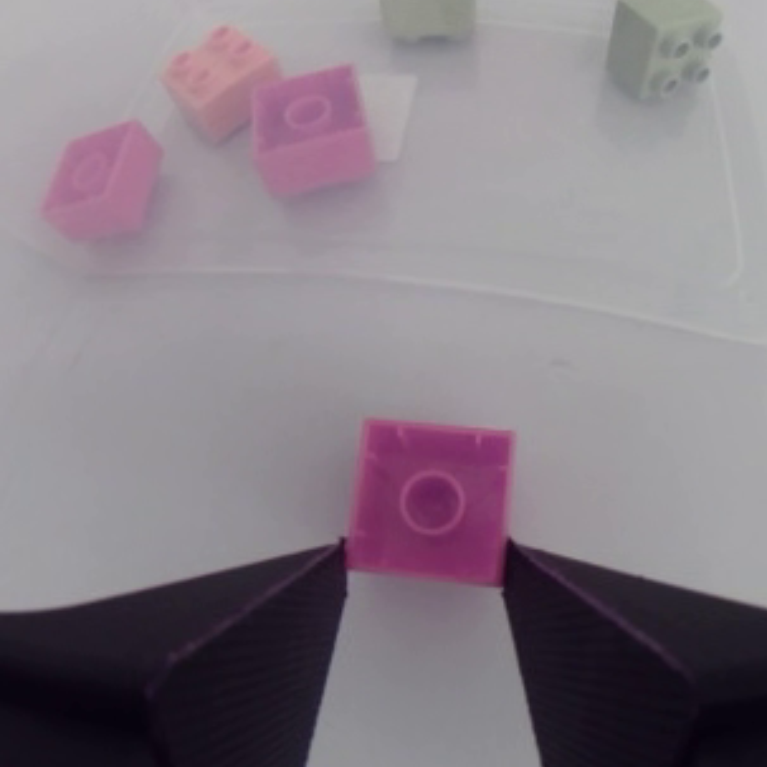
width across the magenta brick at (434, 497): 30 mm
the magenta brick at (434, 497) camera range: 110 mm
